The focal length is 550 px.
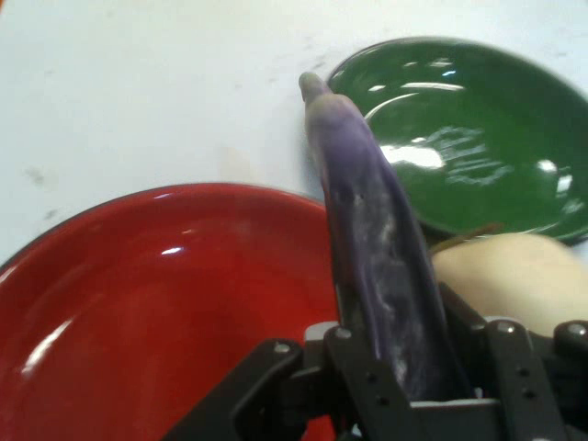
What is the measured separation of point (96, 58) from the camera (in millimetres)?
444

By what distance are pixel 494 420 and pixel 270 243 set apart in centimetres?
23.1

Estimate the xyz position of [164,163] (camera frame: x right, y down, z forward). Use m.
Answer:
(-0.088, -0.039, 0.378)

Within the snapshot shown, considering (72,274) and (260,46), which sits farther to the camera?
(260,46)

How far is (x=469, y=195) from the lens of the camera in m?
0.394

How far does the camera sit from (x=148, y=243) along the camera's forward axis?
1.048ft

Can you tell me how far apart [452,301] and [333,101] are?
0.088 meters

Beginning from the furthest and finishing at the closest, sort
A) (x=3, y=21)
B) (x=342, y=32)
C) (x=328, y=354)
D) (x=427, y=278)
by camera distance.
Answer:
(x=342, y=32), (x=3, y=21), (x=427, y=278), (x=328, y=354)

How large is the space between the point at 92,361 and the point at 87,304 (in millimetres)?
32

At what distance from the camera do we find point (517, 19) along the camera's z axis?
22.65 inches

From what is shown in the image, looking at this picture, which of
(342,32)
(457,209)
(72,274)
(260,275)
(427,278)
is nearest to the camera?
(427,278)

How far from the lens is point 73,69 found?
43.0 centimetres

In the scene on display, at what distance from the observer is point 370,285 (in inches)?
6.62

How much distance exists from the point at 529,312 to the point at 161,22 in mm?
385

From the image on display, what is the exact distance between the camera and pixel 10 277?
27.1 cm

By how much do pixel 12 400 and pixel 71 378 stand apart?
2.6cm

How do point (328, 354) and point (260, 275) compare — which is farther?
point (260, 275)

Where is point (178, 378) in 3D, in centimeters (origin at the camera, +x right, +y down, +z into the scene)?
(-5.8, 8.0, 28.0)

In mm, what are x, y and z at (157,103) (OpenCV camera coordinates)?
(-103, -87, 417)

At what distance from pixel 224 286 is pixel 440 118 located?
0.233m

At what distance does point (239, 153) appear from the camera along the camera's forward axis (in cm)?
39.3

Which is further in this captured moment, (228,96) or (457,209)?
(228,96)

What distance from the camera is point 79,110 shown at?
401mm
